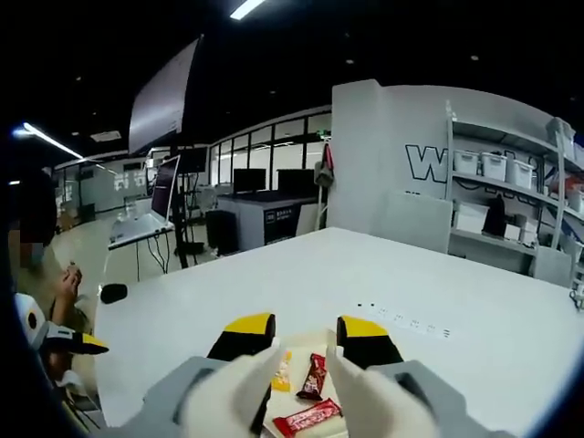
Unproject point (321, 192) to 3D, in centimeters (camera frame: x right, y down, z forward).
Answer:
(26.6, -51.5, 270.1)

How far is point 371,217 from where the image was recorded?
8.077 ft

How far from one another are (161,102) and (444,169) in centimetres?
268.5

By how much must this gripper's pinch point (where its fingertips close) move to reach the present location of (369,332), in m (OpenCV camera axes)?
(0.022, -0.004, -0.046)

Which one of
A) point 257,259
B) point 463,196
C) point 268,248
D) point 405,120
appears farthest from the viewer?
point 405,120

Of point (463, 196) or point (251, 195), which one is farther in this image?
point (251, 195)

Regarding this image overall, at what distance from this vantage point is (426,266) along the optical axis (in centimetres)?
62.6

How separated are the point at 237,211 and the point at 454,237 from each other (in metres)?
2.725

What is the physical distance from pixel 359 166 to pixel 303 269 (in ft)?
7.218

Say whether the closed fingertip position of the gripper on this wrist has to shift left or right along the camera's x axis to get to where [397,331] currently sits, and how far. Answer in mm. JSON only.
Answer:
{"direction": "right", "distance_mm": 187}

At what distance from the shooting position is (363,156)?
7.777 feet

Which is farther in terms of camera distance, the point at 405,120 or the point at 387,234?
the point at 405,120

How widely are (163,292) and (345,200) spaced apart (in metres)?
2.482

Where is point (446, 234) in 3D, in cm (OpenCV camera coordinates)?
(78.4, 3.2, 83.9)

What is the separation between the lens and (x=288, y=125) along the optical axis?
3754 mm

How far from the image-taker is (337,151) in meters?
2.554

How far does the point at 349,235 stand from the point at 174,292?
0.831 metres

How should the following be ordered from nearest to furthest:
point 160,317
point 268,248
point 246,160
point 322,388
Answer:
1. point 322,388
2. point 160,317
3. point 268,248
4. point 246,160

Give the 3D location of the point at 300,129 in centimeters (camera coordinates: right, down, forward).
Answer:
(-4.8, -207.4, 361.1)

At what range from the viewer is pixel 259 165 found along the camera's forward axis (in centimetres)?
444.0

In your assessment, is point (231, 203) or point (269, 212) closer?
point (269, 212)

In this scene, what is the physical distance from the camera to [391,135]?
2.155 m

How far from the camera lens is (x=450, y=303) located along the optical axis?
1.282 ft

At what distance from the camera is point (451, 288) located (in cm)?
46.0

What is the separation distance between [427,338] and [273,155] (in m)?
4.424

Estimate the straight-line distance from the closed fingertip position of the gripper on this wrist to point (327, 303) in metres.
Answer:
0.338

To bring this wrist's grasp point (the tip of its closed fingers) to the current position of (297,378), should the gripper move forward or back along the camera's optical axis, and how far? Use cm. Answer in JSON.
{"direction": "forward", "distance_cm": 10.2}
